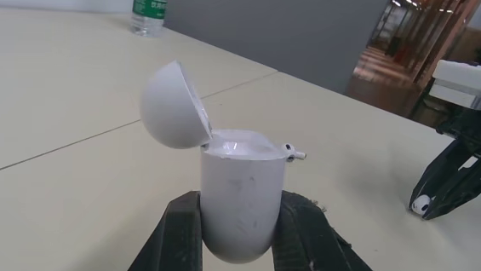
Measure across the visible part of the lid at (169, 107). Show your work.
True span ~ 1.8 cm
Edge pixels: (152, 76), (190, 146)
Span in the image = sqrt((190 - 152)**2 + (146 - 76)**2) = 80 px
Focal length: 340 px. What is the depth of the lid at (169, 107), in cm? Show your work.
Distance from the camera = focal length * true span / span in the image = 340 * 1.8 / 80 = 7.7 cm
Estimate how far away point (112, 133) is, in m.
0.288
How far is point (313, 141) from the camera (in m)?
0.393
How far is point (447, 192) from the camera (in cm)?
27.2
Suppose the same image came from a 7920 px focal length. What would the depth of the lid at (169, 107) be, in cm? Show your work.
Distance from the camera = focal length * true span / span in the image = 7920 * 1.8 / 80 = 178.2 cm
